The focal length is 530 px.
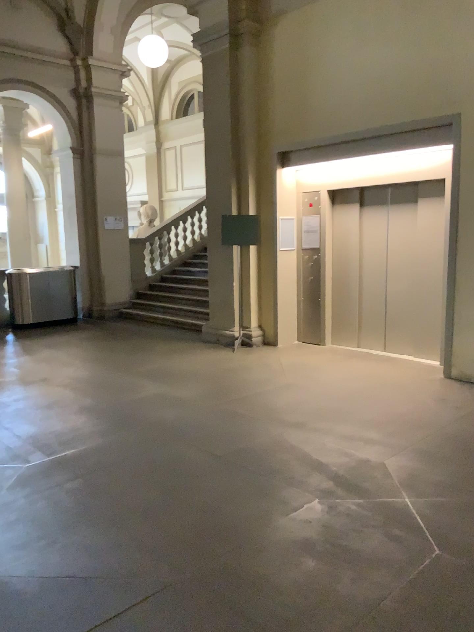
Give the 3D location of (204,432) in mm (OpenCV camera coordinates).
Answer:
(-243, 961, 4113)

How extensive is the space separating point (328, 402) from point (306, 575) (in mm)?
2427

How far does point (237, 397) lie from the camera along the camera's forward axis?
4945 mm

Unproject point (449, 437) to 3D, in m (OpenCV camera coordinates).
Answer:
(1.57, 0.94, 3.88)

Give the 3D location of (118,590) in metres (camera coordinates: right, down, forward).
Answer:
(-0.51, 1.23, 2.30)

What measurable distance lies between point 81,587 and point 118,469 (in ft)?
3.82

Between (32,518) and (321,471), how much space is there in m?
1.74

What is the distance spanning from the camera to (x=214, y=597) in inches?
88.4

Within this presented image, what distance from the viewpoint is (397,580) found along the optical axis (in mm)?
2332

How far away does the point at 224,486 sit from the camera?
3217 millimetres

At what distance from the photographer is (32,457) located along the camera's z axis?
367 centimetres

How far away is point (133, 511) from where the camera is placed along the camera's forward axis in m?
2.94

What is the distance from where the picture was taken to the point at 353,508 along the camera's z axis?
9.64ft

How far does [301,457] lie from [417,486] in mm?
791

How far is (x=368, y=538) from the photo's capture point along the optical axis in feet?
8.71

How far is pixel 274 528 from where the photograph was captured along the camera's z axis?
275 cm
